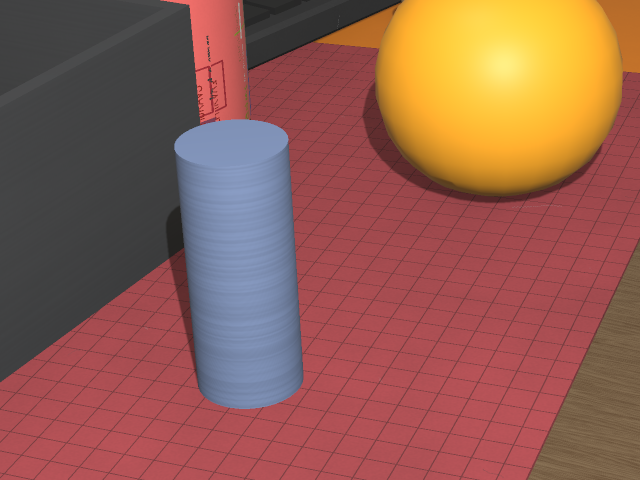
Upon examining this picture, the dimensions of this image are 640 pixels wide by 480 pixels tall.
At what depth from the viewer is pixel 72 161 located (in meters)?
0.451

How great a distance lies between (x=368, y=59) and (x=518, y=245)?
16.7 cm

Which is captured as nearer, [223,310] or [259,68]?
[223,310]

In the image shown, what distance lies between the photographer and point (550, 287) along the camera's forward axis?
47.4cm

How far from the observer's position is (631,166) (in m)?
0.544

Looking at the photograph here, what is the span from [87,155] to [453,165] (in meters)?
0.116

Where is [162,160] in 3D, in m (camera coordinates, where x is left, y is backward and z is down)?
(0.047, -0.488, -0.024)

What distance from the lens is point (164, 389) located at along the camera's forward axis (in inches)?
17.16

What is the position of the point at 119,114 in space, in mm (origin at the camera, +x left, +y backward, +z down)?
(57, -465, -36)

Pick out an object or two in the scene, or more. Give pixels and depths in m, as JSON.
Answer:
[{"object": "cylinder", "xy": [240, 261], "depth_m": 0.405}]

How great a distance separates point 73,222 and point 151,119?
43 millimetres

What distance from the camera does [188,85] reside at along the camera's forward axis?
1.615 ft

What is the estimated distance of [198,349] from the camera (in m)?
0.425

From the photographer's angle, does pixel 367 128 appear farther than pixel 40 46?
Yes

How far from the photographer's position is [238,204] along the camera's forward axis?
39.8 cm

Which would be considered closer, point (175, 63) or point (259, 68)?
point (175, 63)

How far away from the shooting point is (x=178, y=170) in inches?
15.88

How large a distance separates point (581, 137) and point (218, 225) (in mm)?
146
